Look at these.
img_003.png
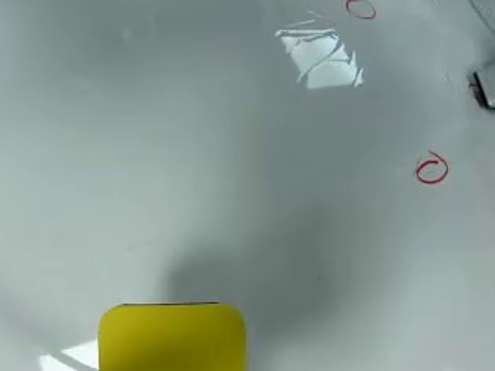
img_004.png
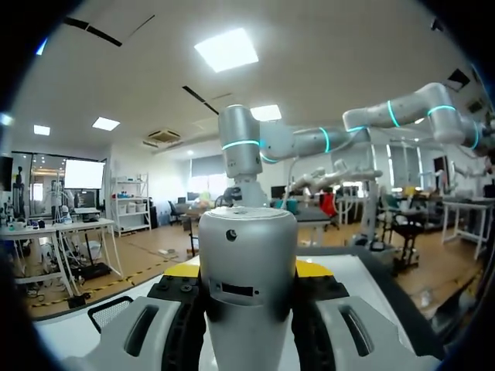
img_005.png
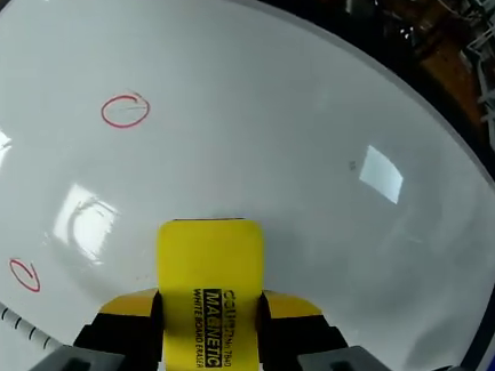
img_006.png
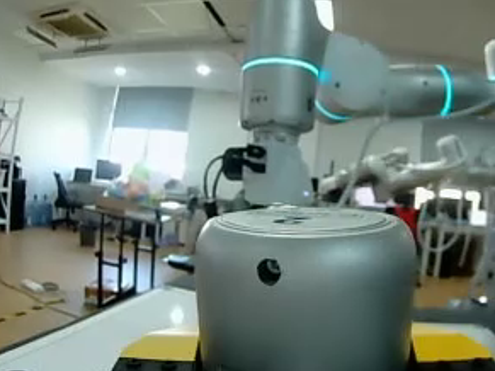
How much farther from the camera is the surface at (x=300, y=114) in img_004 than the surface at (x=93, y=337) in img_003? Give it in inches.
115.8 in.
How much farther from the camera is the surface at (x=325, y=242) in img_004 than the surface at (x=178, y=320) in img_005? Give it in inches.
102.7 in.
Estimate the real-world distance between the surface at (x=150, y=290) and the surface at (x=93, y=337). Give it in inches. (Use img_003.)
1.7 in.
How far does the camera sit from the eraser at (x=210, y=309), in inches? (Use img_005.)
3.6 in.
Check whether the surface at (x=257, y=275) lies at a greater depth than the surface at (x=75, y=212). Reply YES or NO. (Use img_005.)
NO.
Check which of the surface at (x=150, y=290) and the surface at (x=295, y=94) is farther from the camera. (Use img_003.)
The surface at (x=295, y=94).
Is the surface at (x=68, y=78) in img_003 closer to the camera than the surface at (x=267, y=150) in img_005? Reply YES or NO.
NO.
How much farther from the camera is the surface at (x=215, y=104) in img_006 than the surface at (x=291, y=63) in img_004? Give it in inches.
135.5 in.
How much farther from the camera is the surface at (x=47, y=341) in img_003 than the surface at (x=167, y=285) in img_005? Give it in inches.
2.2 in.
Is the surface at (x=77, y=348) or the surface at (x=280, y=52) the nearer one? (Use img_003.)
The surface at (x=77, y=348).
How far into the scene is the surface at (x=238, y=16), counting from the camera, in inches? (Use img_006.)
131.8 in.
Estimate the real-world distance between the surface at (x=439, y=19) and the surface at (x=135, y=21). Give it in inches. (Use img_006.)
124.7 in.
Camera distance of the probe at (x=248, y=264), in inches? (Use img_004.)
2.6 in.
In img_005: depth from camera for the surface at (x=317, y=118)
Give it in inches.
6.7 in.
